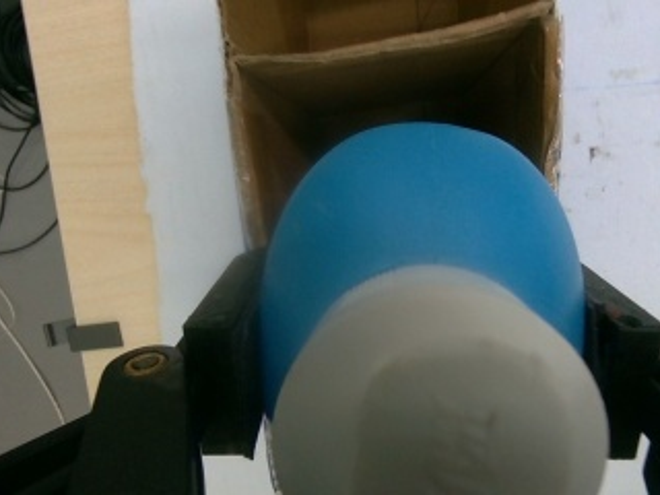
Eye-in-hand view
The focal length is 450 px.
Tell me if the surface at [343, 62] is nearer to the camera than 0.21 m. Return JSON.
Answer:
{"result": true}
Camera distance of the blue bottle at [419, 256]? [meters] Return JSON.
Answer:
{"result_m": 0.071}
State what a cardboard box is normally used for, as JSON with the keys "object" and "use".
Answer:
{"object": "cardboard box", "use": "storing or carrying items"}
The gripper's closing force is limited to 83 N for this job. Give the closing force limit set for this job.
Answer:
The closing force limit is 83 N.
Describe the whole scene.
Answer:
A black gripper holds a rounded blue object with a pale grey-white end close to the camera. Behind it is an open brown cardboard box with a divider, resting on a white surface. A strip of light wood and some cables on a grey floor are visible at the left.
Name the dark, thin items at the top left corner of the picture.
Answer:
Black cables
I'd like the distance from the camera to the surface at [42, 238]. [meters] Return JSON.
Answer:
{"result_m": 1.074}
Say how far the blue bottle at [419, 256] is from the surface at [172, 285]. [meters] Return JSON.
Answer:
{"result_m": 0.300}
